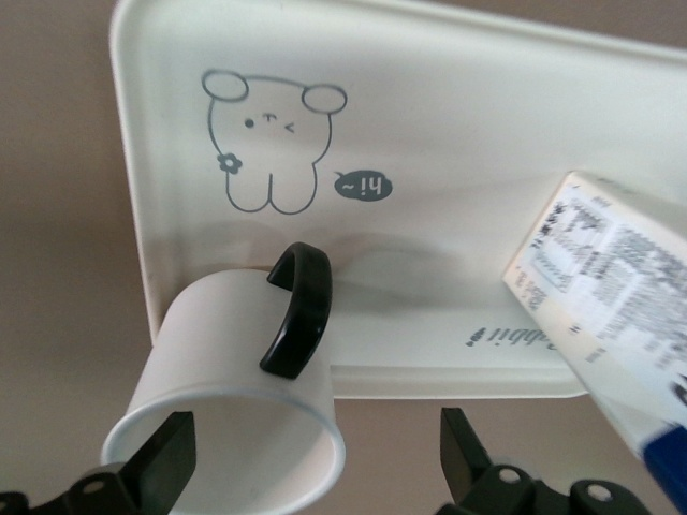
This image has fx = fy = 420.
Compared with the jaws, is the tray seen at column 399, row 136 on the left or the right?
The tray seen at column 399, row 136 is positioned to the gripper's right.
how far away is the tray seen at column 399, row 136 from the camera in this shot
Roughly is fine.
Looking through the camera, the tray seen at column 399, row 136 is about 7 inches away.
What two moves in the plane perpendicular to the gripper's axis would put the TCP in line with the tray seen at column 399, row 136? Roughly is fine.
To center the tray seen at column 399, row 136 on the tool axis, the gripper moves 1 inch right and 5 inches up.
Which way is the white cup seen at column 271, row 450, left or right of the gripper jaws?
To center on the white cup seen at column 271, row 450, the arm must translate left.
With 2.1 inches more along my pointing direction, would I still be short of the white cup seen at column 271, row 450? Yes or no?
no
